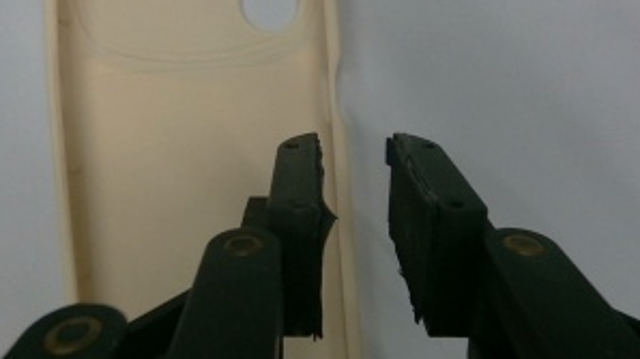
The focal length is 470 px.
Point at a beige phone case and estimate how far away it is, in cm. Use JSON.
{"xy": [190, 82], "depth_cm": 14.1}
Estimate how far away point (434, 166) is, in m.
0.079
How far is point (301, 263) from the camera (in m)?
0.072
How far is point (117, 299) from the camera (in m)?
0.139
